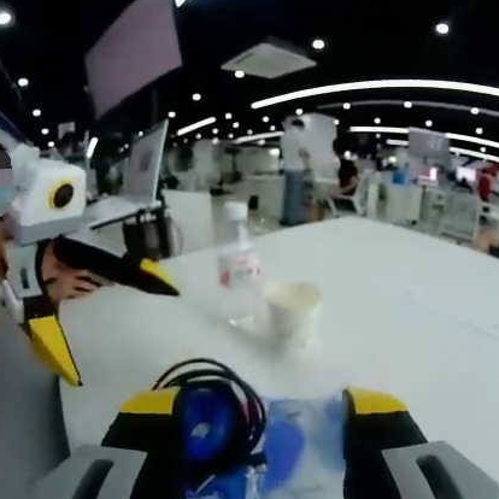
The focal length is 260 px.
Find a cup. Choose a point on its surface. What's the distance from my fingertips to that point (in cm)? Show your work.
Where the fingertips would meet: at (281, 385), depth ~ 12.8 cm
Cup: at (294, 303), depth ~ 29.5 cm
Ahead = object depth - fingertip depth = 29.5 - 12.8 = 16.7 cm
Right of the fingertips ~ 2.9 cm
Down from the fingertips ~ -3.0 cm
Straight-line distance = sqrt(ahead**2 + right**2 + down**2) = sqrt(16.7**2 + 2.9**2 + (-3.0)**2) = 17.2 cm
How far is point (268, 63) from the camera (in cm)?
244.8
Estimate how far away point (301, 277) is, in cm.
53.1
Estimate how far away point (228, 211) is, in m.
0.33
